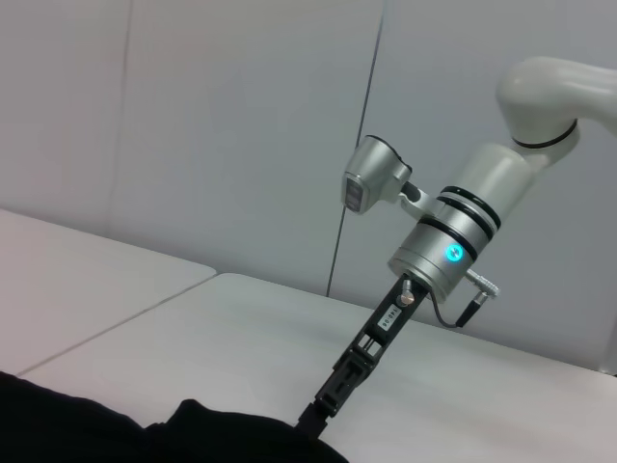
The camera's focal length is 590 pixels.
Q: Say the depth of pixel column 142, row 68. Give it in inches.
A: Pixel column 142, row 68 sits 34.6 in from the camera.
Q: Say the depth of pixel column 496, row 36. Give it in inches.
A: Pixel column 496, row 36 sits 30.4 in from the camera.
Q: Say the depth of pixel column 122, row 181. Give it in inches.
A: Pixel column 122, row 181 sits 36.2 in from the camera.
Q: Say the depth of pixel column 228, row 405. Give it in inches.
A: Pixel column 228, row 405 sits 20.2 in from the camera.
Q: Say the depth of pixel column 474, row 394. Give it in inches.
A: Pixel column 474, row 394 sits 24.9 in from the camera.
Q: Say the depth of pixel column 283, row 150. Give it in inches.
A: Pixel column 283, row 150 sits 33.9 in from the camera.
